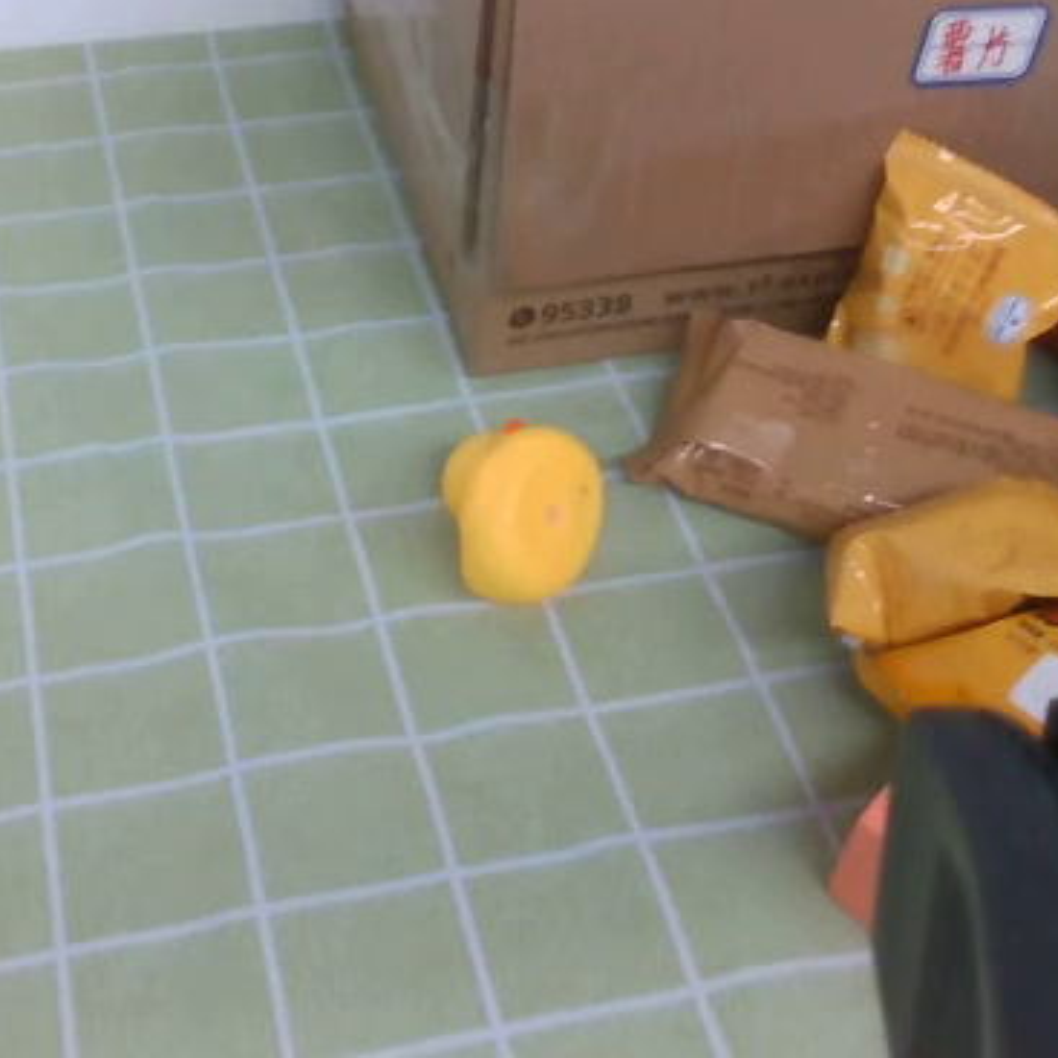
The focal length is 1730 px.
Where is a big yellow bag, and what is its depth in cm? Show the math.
Pixel: (975, 266)
Opposite edges: (946, 375), (1009, 186)
Size in pixels = √((1009 - 946)² + (375 - 186)²) = 199 px
Physical size ≈ 5.7 cm
Distance from the camera = focal length · physical size / size in pixels = 1730 · 5.7 / 199 = 49.6 cm
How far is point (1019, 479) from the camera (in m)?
0.469
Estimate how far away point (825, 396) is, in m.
0.511
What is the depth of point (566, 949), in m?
0.416
